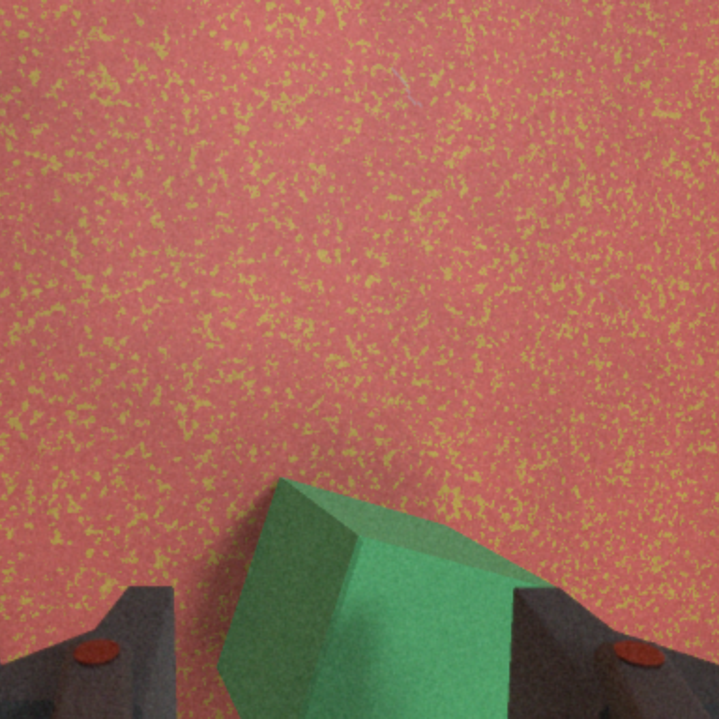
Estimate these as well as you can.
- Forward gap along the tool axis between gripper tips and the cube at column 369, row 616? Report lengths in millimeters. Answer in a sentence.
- Depth-wise, along the approach, the cube at column 369, row 616 lies in front of the fingers by 23 mm.
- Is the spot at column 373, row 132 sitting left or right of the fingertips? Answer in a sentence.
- For alignment with the spot at column 373, row 132, the direction of travel is right.
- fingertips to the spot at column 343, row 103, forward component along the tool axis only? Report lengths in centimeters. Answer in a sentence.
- The fingertips would come level with the spot at column 343, row 103 after a forward move of 7.5 cm.
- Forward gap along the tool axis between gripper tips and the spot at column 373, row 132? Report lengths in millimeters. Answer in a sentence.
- Looking down the gripper's axis, the fingertips are behind the spot at column 373, row 132 by 76 mm.
